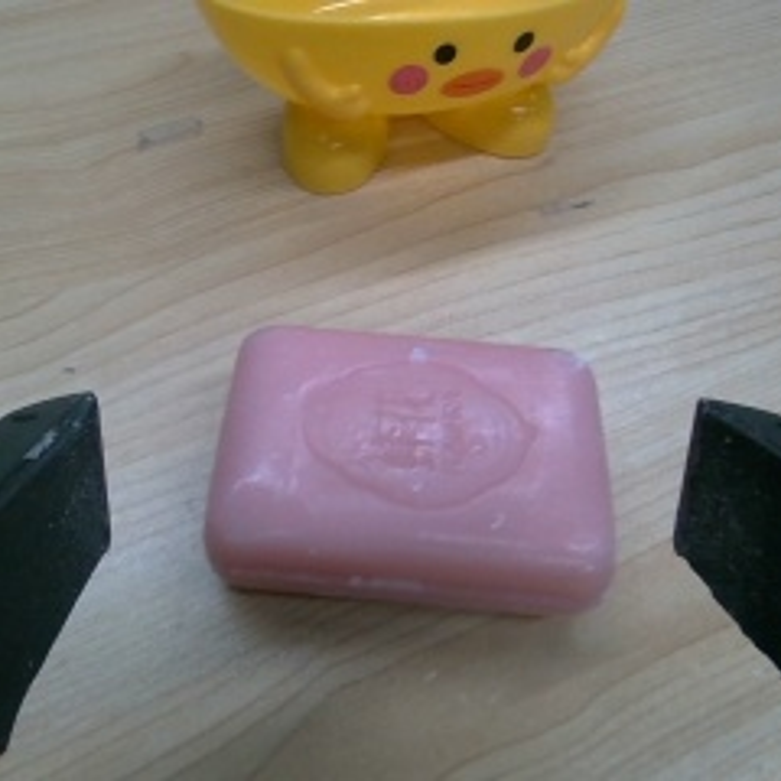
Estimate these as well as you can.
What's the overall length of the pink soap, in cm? Approx. 7.4 centimeters.
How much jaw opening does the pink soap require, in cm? Approx. 5.3 centimeters.
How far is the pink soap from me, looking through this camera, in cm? Approx. 13.2 centimeters.
